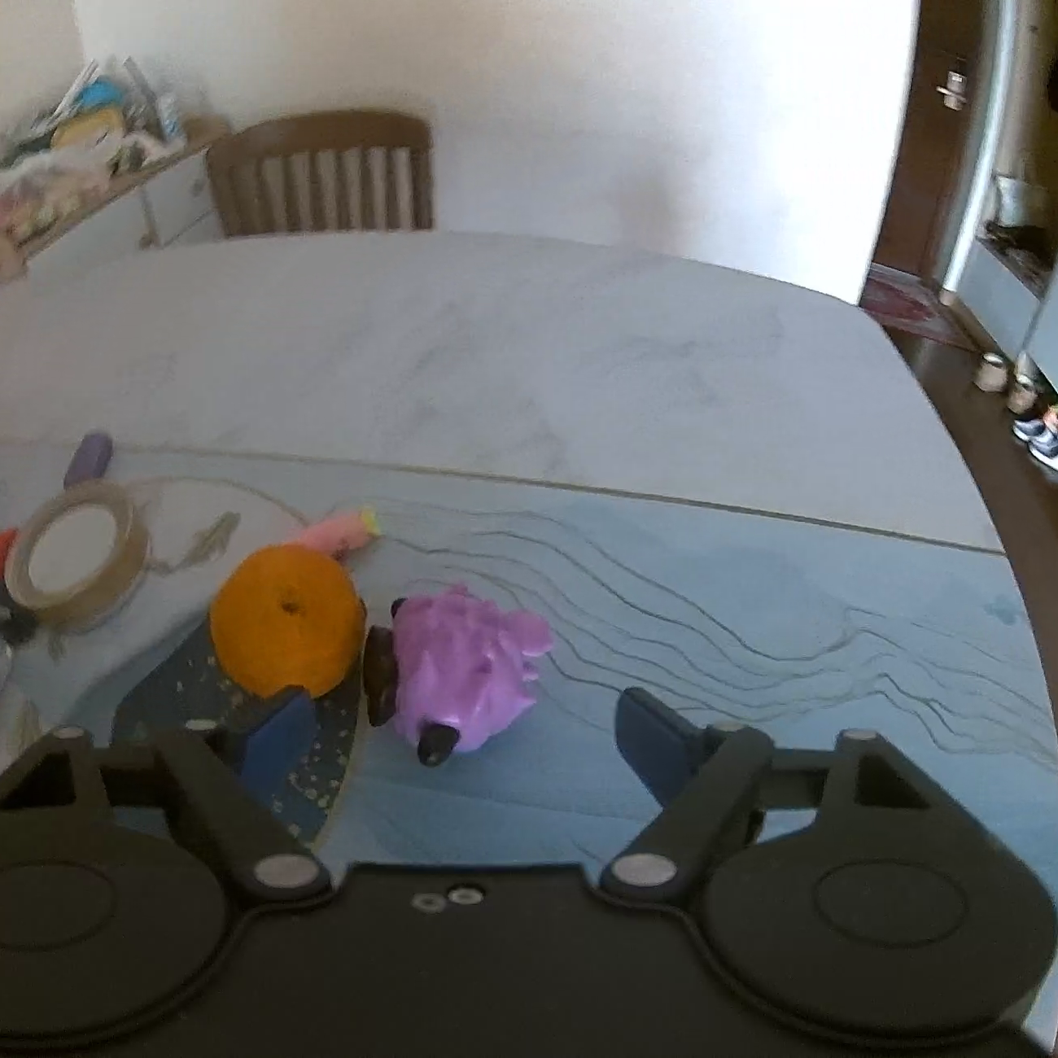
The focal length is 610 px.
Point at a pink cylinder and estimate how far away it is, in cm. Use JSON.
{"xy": [340, 534], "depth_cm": 24.7}
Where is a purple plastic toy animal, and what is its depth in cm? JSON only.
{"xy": [473, 664], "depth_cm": 17.2}
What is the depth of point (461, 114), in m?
0.874
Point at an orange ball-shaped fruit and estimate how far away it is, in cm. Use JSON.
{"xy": [287, 623], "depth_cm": 18.0}
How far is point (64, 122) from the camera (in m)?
0.661
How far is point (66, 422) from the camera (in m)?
0.340
